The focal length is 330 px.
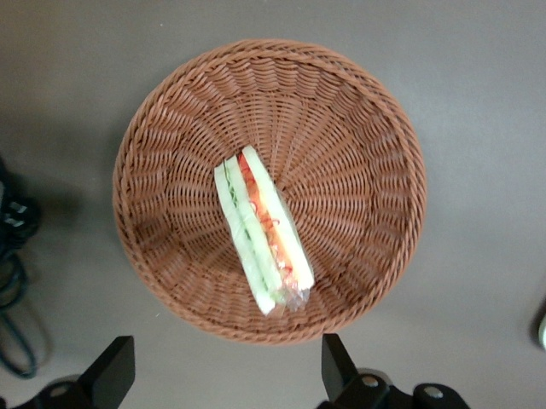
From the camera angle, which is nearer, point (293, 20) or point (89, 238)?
point (293, 20)

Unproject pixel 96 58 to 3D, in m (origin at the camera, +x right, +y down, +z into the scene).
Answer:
(-0.177, -0.150, 0.326)

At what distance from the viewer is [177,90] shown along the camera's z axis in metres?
0.29

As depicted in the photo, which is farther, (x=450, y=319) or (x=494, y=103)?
(x=450, y=319)

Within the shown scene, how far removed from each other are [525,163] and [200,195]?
0.35 metres

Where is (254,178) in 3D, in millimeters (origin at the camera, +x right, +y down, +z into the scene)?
(-19, -28, 301)

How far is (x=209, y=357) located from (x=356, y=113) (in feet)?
1.10

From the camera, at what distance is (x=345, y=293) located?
0.35 metres

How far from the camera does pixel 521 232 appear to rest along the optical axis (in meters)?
0.38

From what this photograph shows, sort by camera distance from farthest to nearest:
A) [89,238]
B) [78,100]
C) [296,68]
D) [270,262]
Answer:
[89,238] → [78,100] → [296,68] → [270,262]

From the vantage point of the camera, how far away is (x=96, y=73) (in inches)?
12.96

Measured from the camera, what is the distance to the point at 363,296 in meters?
0.34

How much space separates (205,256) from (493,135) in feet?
1.11

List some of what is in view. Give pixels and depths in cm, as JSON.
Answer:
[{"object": "sandwich", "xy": [260, 231], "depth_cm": 27.6}, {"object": "round reddish-brown wicker basket", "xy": [358, 128], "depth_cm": 32.8}]

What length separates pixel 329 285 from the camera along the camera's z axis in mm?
367

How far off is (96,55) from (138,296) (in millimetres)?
265

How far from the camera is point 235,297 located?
370 mm

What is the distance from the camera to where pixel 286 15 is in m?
0.32
